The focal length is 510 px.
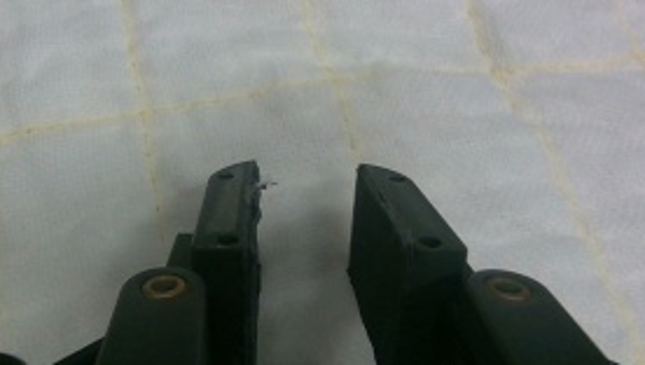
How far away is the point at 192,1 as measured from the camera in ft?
0.451

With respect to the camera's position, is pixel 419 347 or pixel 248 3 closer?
pixel 419 347

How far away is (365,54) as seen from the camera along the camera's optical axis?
0.141 m

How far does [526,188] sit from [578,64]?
4.5cm

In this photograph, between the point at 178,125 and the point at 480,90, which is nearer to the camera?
the point at 178,125

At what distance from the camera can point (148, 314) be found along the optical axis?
0.059 meters

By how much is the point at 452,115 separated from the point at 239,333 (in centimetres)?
9.0

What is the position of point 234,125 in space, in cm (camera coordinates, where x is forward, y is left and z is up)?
(12.4, 2.2, 1.4)

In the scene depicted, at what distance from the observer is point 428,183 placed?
0.417ft

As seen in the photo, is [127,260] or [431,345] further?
[127,260]

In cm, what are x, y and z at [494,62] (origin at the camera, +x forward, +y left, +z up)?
(14.7, -4.7, 3.3)

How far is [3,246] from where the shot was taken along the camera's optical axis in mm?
100

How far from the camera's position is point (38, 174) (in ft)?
0.355

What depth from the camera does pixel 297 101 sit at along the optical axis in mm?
130

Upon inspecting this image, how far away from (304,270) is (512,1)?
4.12 inches

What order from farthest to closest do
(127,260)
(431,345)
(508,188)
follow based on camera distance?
1. (508,188)
2. (127,260)
3. (431,345)

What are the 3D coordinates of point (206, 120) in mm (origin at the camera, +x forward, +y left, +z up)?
(123, 29, 15)

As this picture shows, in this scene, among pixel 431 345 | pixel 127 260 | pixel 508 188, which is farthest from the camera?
pixel 508 188

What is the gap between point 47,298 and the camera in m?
0.098

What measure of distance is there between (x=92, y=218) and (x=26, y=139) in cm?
2.6

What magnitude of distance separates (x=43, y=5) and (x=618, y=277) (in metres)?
0.158

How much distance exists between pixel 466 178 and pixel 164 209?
0.073m

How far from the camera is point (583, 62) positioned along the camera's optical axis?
15.3 cm
